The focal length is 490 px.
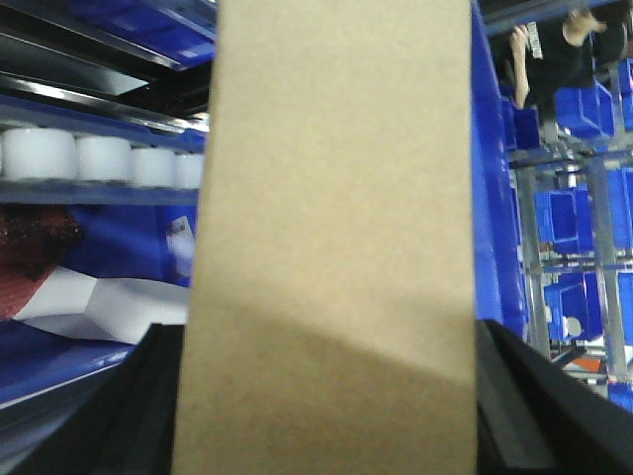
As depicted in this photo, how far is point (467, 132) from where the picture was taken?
0.09 metres

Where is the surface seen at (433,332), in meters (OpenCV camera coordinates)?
(0.021, 0.020, 0.087)

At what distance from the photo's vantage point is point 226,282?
90mm

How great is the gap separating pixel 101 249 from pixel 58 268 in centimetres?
7.7

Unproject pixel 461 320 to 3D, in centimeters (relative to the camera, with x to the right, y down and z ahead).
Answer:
(2.6, 1.8, 8.7)

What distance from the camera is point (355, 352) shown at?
88mm

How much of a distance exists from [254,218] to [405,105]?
1.42 inches

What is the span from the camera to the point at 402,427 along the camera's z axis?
84mm

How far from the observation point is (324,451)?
0.276 feet

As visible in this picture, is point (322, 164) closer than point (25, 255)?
Yes

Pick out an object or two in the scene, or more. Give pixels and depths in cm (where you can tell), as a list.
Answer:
- tan cardboard box (332, 198): 9.3 cm
- person (560, 50)

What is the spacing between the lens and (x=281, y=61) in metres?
0.10

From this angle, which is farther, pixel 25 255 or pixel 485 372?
pixel 25 255

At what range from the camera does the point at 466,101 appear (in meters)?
0.09

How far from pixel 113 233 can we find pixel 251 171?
84.2 cm

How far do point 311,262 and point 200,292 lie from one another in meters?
0.02

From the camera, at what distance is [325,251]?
0.300 feet
